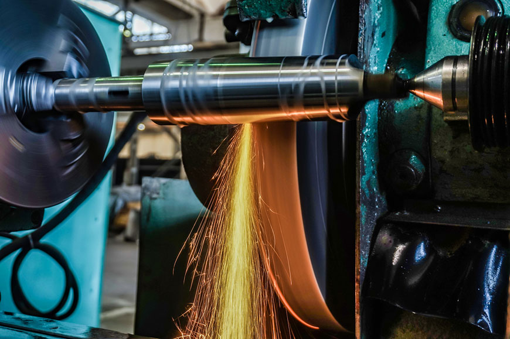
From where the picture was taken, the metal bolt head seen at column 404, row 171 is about 100 cm away.
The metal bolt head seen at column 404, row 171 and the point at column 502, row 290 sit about 20 cm from each other.
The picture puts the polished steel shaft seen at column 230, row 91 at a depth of 98 cm.
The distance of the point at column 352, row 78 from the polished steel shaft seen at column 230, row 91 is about 16 cm.
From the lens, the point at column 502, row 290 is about 89 cm away.
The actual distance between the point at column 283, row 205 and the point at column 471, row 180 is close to 29 cm.
